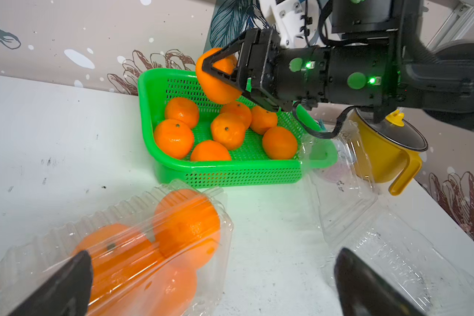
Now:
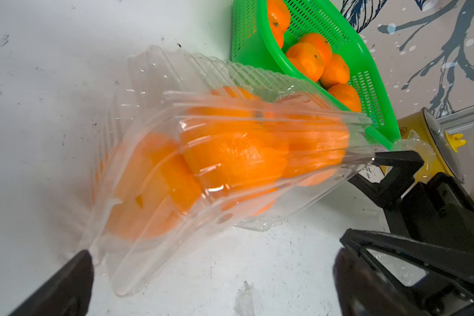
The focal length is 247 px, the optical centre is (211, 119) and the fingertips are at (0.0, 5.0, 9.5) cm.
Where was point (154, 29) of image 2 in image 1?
[79, 187]
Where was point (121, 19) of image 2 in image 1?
[47, 198]
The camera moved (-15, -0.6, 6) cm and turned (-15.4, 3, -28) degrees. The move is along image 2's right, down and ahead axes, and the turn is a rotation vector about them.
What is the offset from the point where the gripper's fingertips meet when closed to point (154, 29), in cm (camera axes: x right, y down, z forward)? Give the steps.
In image 1: (79, 187)
Lens distortion: small
Without the rotation = (79, 187) rotated by (15.4, -3, 28) degrees = (62, 48)
Shift in x = 62 − 154 = -92 px
Pixels from centre = 62 − 211 = -149 px
Depth = (focal length × move right − pixels from centre × move ahead) / shift = (247 × (-15) − (-149) × 6) / (-92) = (-3705 − (-894)) / (-92) = -2811 / (-92) = 30.6 cm
Right of the camera ≈ -7.0 cm
Down from the camera ≈ -10.4 cm
Offset = (right, down, depth) − fingertips = (-7.0, -10.4, 30.6) − (0.0, 5.0, 9.5) = (-7.0, -15.4, 21.1) cm
Between the fingers? no
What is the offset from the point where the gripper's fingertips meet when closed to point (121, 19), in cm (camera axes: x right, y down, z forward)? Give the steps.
In image 1: (47, 198)
Lens distortion: small
Without the rotation = (47, 198) rotated by (15.4, -3, 28) degrees = (26, 42)
Shift in x = 26 − 121 = -95 px
Pixels from centre = 26 − 211 = -185 px
Depth = (focal length × move right − pixels from centre × move ahead) / shift = (247 × (-15) − (-185) × 6) / (-95) = (-3705 − (-1110)) / (-95) = -2595 / (-95) = 27.3 cm
Right of the camera ≈ -9.9 cm
Down from the camera ≈ -10.4 cm
Offset = (right, down, depth) − fingertips = (-9.9, -10.4, 27.3) − (0.0, 5.0, 9.5) = (-9.9, -15.4, 17.8) cm
Between the fingers? no
